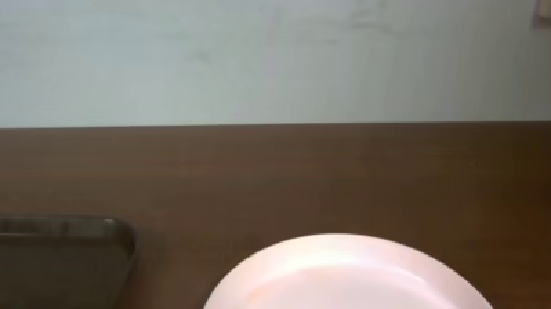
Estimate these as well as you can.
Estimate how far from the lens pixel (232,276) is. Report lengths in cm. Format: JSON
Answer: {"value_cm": 30.3}
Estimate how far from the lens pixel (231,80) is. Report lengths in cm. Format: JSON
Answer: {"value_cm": 60.4}
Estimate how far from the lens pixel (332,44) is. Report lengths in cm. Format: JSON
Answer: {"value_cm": 58.3}
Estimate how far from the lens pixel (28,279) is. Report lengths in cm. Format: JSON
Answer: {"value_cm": 35.0}
